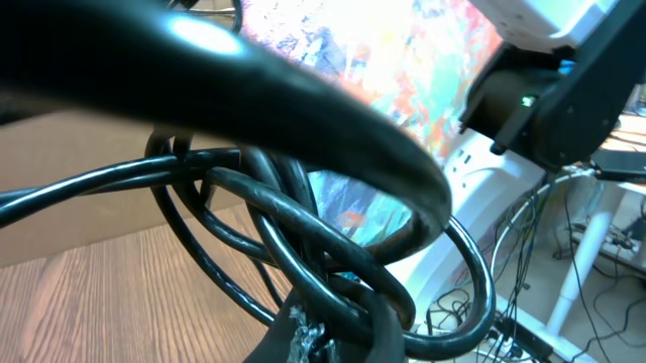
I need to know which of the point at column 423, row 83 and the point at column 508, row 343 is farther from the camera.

That's the point at column 508, row 343.

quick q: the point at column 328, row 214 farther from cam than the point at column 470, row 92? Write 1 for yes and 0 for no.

1

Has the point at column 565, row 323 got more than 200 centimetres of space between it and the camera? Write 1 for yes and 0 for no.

0

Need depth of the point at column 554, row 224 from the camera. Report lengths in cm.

198 centimetres, roughly.

